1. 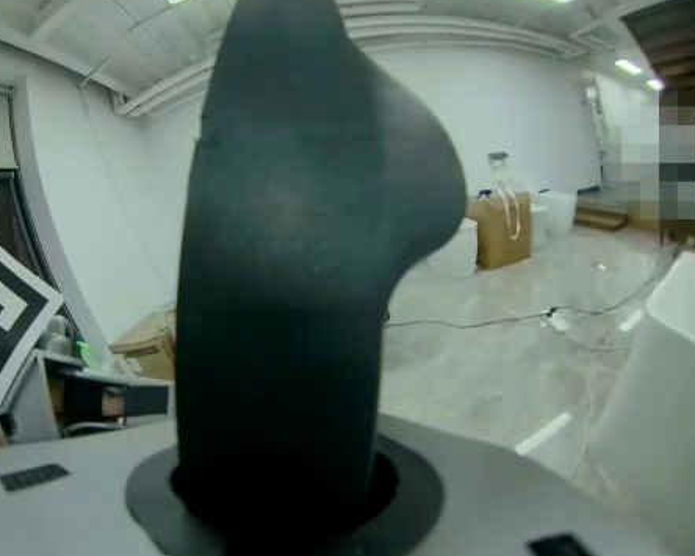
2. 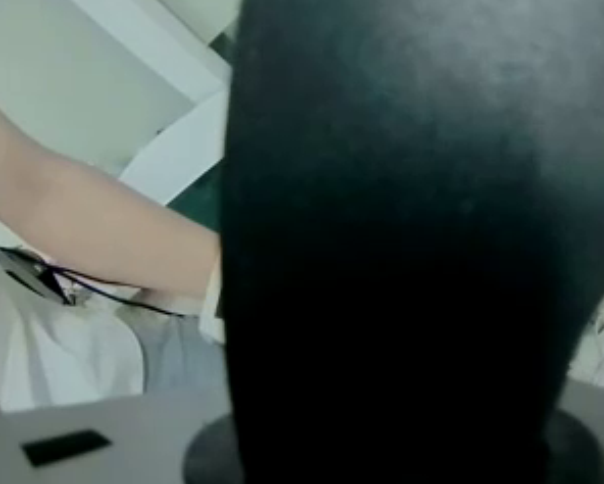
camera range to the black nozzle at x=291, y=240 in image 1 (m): 0.05
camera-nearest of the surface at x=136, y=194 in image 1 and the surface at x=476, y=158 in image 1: surface at x=136, y=194 in image 1
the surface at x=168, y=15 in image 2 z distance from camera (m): 1.26
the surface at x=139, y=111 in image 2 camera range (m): 1.80
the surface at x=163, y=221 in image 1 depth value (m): 1.85
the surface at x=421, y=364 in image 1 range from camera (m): 1.28
